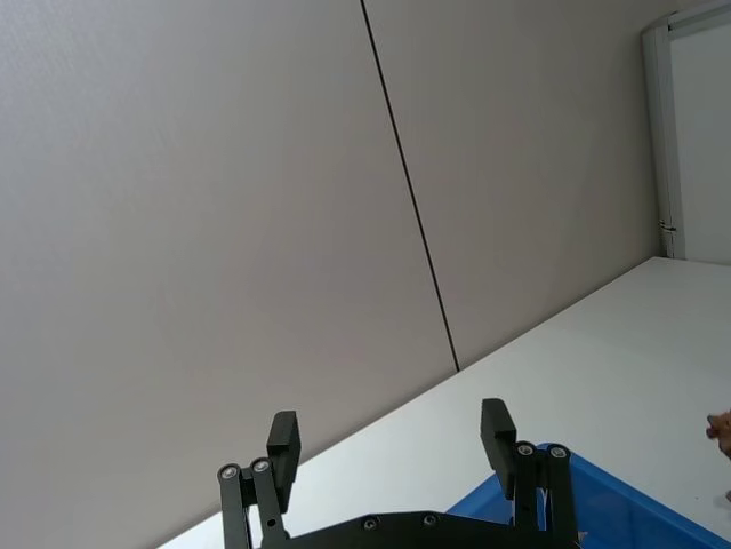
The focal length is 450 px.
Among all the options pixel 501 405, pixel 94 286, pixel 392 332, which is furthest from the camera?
pixel 392 332

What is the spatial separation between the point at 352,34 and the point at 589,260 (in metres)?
0.485

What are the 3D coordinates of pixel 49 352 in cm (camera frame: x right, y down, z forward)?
(-28.7, 7.7, 40.2)

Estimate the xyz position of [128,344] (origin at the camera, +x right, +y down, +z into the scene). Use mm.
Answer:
(-230, 74, 430)

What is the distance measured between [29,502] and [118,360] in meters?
0.149

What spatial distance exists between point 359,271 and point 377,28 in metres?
0.270

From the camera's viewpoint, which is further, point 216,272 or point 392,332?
point 392,332

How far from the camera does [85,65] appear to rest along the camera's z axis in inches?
15.04

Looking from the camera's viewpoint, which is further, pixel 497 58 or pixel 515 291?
pixel 515 291

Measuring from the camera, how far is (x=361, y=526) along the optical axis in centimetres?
12.7

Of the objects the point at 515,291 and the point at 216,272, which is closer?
the point at 216,272

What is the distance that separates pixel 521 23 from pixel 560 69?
3.44 inches

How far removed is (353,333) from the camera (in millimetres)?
536

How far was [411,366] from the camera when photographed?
22.84 inches

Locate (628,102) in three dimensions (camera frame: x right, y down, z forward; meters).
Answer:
(0.395, -0.250, 0.675)

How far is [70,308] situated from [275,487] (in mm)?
350

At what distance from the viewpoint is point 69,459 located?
422 millimetres

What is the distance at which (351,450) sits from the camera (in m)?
0.517

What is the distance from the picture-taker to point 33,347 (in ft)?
1.298

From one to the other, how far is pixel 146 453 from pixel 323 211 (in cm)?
30.9

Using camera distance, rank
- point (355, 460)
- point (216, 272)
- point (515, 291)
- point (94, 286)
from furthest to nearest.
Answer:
point (515, 291)
point (355, 460)
point (216, 272)
point (94, 286)

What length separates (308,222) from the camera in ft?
1.610

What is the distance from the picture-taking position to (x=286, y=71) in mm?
456
